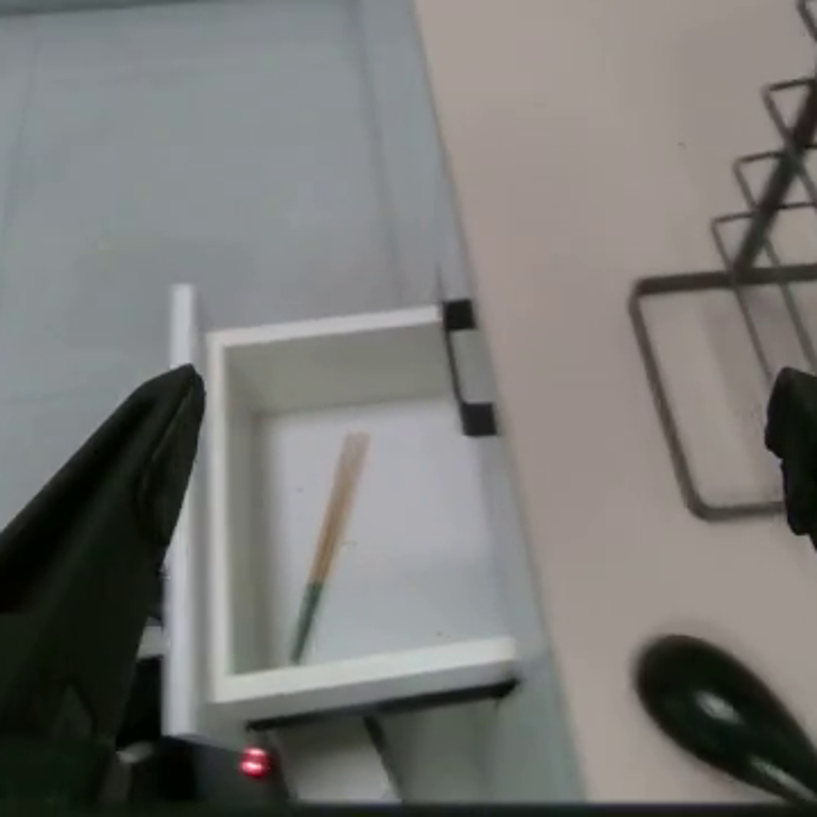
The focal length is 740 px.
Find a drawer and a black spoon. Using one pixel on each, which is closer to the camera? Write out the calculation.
Drawer: pixel (314, 382), depth ≈ 72.5 cm
Black spoon: pixel (711, 704), depth ≈ 24.8 cm
Compare the depths: 24.8 < 72.5
Answer: black spoon
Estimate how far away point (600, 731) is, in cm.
26.1
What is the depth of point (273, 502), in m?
0.734
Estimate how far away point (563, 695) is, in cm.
26.8
